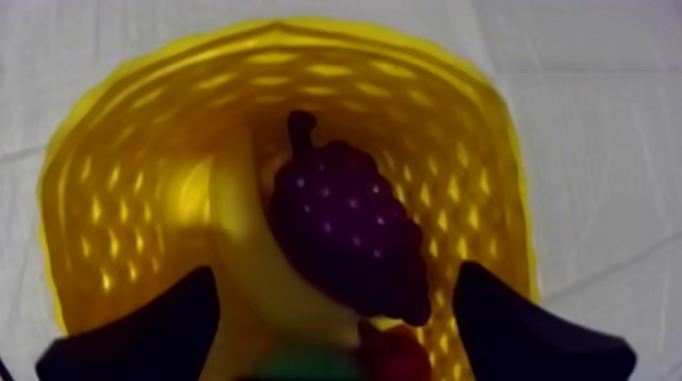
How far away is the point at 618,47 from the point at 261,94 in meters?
0.333

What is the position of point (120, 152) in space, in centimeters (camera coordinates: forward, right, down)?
(14.7, -9.9, -1.7)

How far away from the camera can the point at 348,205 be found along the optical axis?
189 millimetres

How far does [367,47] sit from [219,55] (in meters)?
0.056

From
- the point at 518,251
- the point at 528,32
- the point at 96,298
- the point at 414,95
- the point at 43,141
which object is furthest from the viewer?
the point at 528,32

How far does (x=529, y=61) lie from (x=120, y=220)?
0.951ft

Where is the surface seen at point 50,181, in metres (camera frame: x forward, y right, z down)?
(0.105, -0.102, -0.003)

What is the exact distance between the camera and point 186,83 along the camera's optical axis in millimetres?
144

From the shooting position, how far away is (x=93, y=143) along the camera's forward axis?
0.124m

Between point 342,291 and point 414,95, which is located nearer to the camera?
point 414,95

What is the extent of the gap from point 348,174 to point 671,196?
34.2cm

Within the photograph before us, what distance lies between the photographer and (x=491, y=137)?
160 millimetres

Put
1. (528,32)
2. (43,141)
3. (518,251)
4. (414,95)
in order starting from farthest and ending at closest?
(528,32), (43,141), (414,95), (518,251)

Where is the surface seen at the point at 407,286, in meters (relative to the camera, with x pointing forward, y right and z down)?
(0.202, 0.029, 0.050)

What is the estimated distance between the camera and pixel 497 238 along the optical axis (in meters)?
0.168

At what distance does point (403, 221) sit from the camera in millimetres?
200

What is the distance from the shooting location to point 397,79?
16.9 centimetres

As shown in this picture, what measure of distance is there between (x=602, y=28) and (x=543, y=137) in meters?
0.148

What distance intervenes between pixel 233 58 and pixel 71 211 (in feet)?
0.277

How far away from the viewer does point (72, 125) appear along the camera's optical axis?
4.24 inches

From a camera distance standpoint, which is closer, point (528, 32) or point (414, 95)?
point (414, 95)

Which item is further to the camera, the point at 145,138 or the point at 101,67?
the point at 101,67

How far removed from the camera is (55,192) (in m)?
0.107
